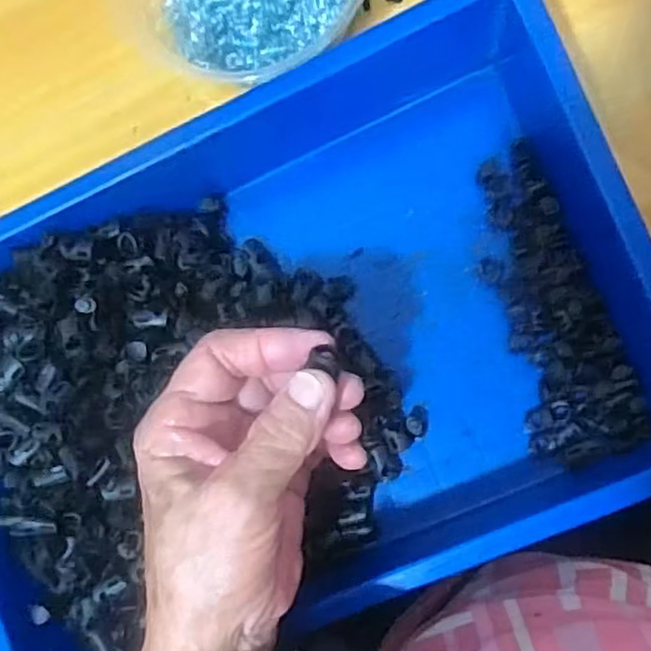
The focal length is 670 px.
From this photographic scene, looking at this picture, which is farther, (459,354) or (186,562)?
(459,354)

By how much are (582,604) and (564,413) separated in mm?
105

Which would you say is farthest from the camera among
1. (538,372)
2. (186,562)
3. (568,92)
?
(538,372)

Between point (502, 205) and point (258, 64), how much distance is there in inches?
5.87

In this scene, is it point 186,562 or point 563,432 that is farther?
point 563,432

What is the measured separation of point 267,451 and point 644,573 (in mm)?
250

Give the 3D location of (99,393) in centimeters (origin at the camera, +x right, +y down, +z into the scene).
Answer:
(-11.4, 3.8, 34.4)

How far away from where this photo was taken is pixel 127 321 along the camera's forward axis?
35.7 cm

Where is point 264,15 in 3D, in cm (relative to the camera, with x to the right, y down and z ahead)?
(-3.1, -16.0, 38.4)

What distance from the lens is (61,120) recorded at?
0.43m

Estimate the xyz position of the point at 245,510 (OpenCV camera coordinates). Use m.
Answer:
(-0.029, 0.068, 0.237)

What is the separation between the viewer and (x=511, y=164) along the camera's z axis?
0.36 meters

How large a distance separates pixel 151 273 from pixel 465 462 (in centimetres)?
19.6

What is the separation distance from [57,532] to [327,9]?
0.995ft

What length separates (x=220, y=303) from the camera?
0.37m

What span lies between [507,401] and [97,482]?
0.22 m

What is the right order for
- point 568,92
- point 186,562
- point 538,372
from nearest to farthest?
point 186,562
point 568,92
point 538,372

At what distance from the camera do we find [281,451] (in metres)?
0.25

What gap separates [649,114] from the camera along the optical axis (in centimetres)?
36.4

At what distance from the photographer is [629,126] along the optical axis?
36.8 centimetres

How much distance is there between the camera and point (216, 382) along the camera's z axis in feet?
0.90

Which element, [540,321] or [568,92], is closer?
[568,92]

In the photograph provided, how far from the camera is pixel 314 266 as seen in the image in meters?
0.38
